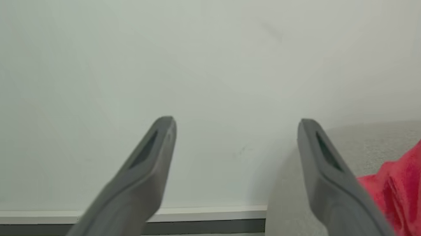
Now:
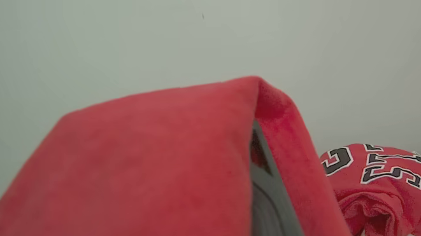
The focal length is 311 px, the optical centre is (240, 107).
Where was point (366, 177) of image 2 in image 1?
out of view
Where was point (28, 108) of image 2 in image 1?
[30, 38]
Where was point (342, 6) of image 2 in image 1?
out of view
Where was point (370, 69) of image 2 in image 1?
out of view
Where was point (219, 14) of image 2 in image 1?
out of view
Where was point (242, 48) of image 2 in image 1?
out of view
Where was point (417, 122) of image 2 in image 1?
out of view
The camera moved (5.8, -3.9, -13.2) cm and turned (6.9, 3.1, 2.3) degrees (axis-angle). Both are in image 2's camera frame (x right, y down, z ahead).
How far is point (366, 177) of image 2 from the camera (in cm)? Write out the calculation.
In image 1: out of view, so can't triangulate
Estimated depth ≈ 31.2 cm
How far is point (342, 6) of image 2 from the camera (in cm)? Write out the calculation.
In image 1: out of view, so can't triangulate
Estimated depth ≈ 58.0 cm
